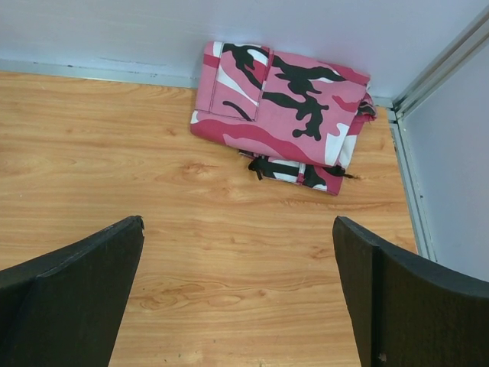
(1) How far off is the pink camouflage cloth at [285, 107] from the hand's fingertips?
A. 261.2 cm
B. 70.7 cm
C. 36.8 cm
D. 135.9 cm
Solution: C
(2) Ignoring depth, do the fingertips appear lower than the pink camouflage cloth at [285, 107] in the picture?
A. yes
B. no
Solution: A
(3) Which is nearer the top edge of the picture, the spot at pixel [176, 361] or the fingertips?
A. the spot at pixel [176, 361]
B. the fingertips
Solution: B
